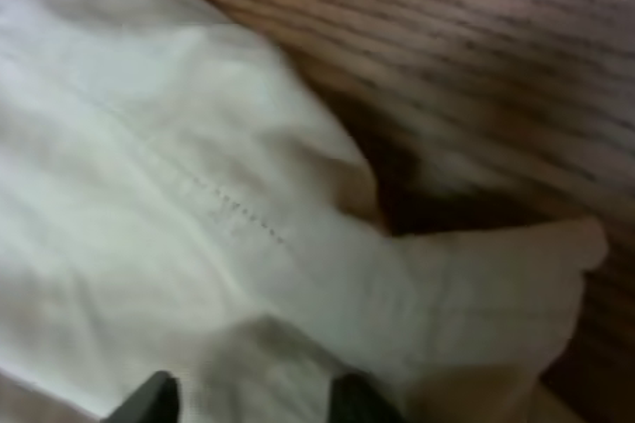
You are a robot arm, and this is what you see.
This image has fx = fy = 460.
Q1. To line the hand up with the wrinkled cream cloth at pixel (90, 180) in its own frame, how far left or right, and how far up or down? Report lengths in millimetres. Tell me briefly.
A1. Shift 47 millimetres left and 29 millimetres up.

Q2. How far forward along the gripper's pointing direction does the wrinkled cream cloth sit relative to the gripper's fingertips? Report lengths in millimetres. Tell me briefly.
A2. About 54 millimetres.

